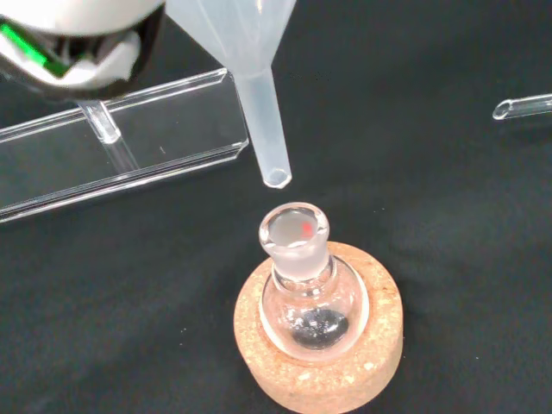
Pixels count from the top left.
Q: Measure the width of the small round-bottom flask at (313, 306) from the image.
Options: 4.4 cm | 2.5 cm
A: 4.4 cm
